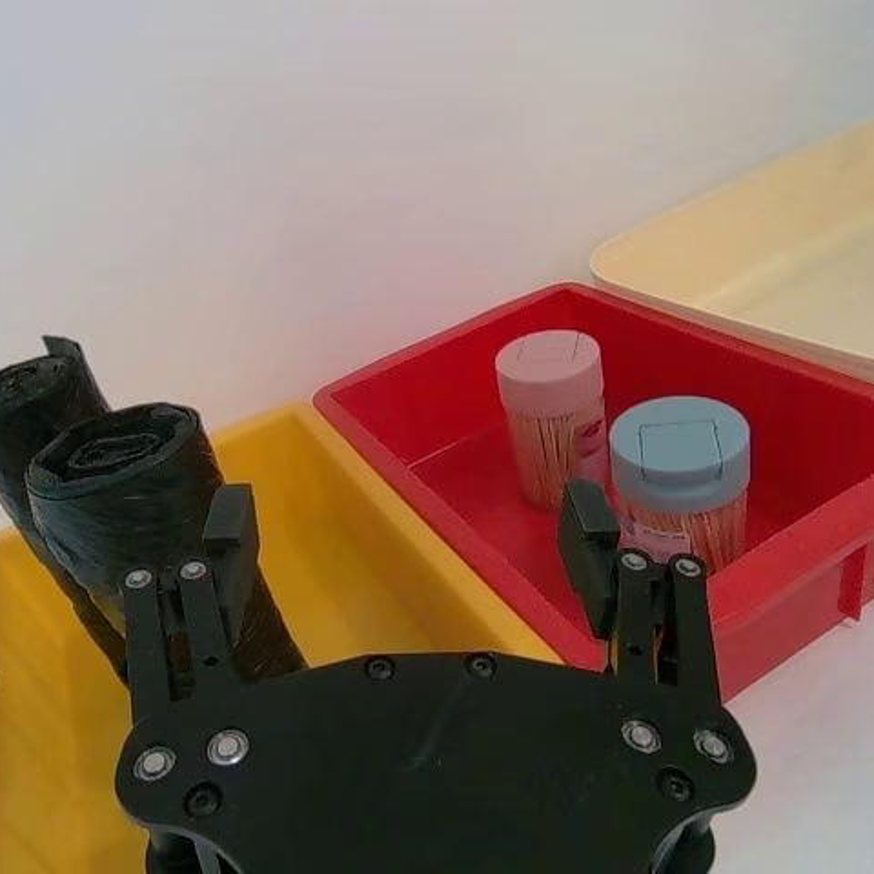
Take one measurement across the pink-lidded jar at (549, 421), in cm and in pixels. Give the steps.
Physical size ≈ 5.0 cm
Opposite edges: (509, 429), (605, 410)
Size in the image = √((605 − 509)² + (429 − 410)²) = 98 px
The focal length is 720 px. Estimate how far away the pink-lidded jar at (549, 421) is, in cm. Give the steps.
Distance = focal length × physical size ÷ size in the image = 720 × 5.0 ÷ 98 = 36.7 cm
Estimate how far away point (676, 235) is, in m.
0.56
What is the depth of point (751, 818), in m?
0.24
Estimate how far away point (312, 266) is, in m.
0.45
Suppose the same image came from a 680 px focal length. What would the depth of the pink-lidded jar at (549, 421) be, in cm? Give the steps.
Distance = focal length × physical size ÷ size in the image = 680 × 5.0 ÷ 98 = 34.7 cm
